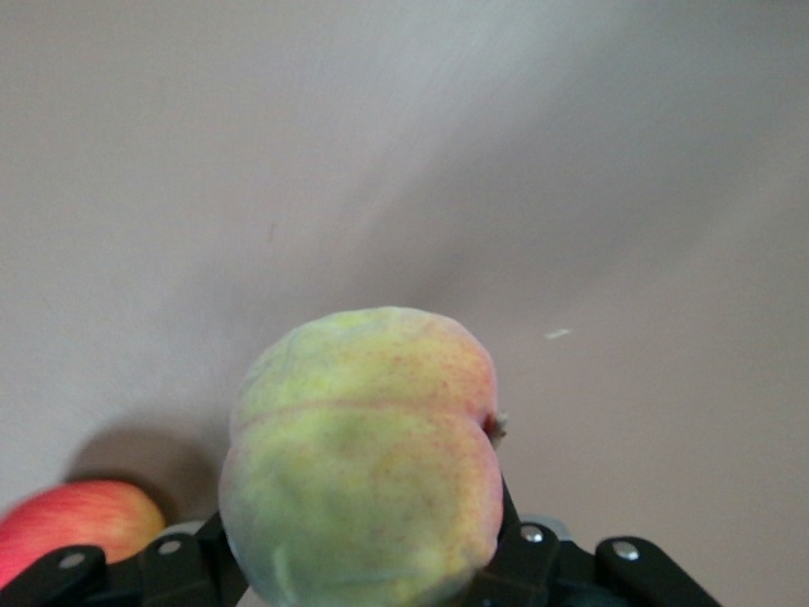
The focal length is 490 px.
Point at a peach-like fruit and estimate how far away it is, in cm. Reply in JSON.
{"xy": [360, 486], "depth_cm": 10.3}
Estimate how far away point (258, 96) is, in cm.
21.4
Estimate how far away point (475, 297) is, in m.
0.244
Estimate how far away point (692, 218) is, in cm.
24.1
